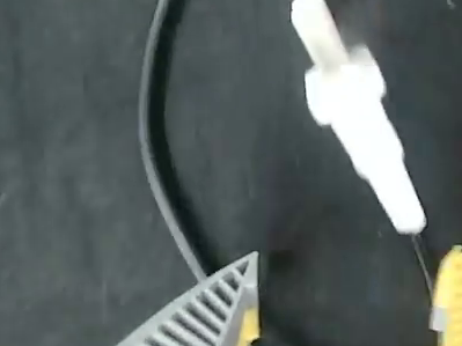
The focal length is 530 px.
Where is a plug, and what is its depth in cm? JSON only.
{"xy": [356, 108], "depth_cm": 10.8}
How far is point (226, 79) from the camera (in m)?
0.108
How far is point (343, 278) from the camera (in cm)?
12.4
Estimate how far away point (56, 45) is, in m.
0.106
